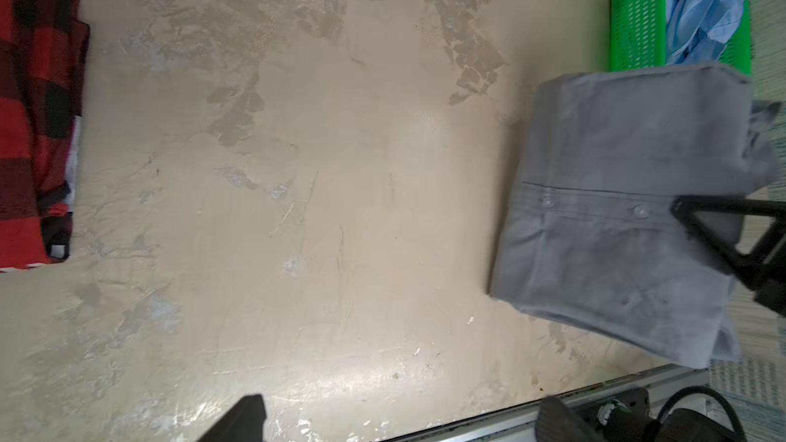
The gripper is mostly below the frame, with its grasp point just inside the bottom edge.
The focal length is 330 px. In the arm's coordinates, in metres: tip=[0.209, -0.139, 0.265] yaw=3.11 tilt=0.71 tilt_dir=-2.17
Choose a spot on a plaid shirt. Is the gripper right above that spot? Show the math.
Plaid shirt: at (13, 30)
Where the gripper would land: (285, 311)
Offset right in the picture: about -0.188 m
Offset up in the picture: about 0.190 m
Picture right, in the arm's axes = (cos(yaw), sin(yaw)) = (cos(3.11), sin(3.11)) = (-1.000, 0.032)
Picture up, in the arm's axes = (-sin(yaw), cos(yaw)) = (-0.032, -1.000)
Move = offset right * picture right + offset up * picture up = -0.188 * (-1.000, 0.032) + 0.190 * (-0.032, -1.000) = (0.182, -0.196) m
Goal = tip + move = (0.209, -0.139) + (0.182, -0.196) = (0.391, -0.335) m
Length of the move = sqrt(0.182^2 + (-0.196)^2) = 0.267 m
Lined up (within 0.02 m)? 0.267 >= 0.02, so no
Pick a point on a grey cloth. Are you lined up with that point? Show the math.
Grey cloth: at (635, 138)
Where the gripper would land: (285, 311)
Offset right in the picture: about 0.303 m
Offset up in the picture: about 0.156 m
Picture right, in the arm's axes = (cos(yaw), sin(yaw)) = (cos(3.11), sin(3.11)) = (-1.000, 0.032)
Picture up, in the arm's axes = (-sin(yaw), cos(yaw)) = (-0.032, -1.000)
Move = offset right * picture right + offset up * picture up = 0.303 * (-1.000, 0.032) + 0.156 * (-0.032, -1.000) = (-0.308, -0.146) m
Goal = tip + move = (0.209, -0.139) + (-0.308, -0.146) = (-0.099, -0.285) m
Length of the move = sqrt((-0.308)^2 + (-0.146)^2) = 0.341 m
Lined up (within 0.02 m)? 0.341 >= 0.02, so no
